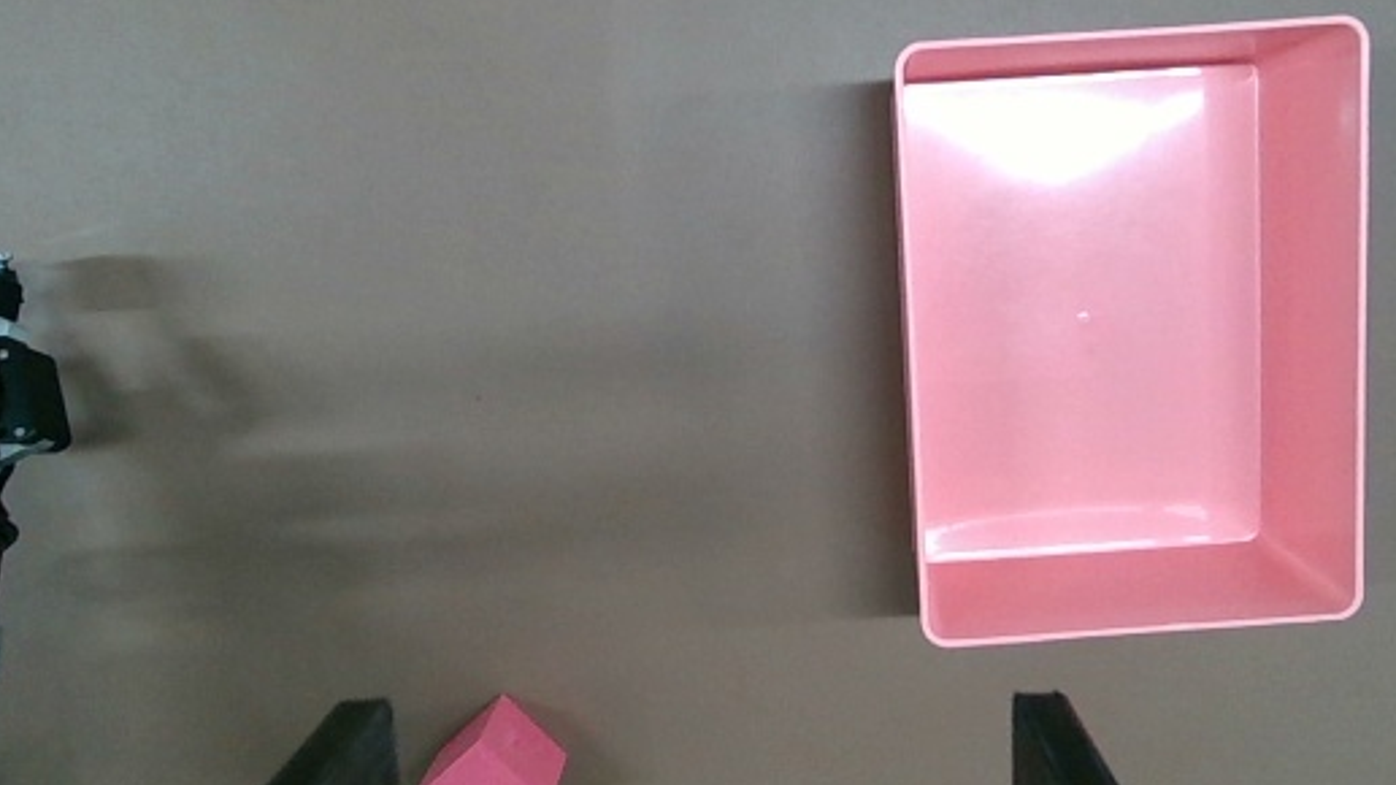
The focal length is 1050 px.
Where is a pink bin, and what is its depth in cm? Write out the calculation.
Location: (1132, 204)
Edge pixels: (908, 342), (1362, 321)
Apparent size = sqrt((1362 - 908)^2 + (342 - 321)^2) = 454 px
Real size: about 24.9 cm
Distance = focal length * real size / apparent size = 1050 * 24.9 / 454 = 57.6 cm
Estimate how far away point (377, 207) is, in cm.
63.4
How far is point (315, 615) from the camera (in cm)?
67.1
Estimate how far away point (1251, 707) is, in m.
0.680
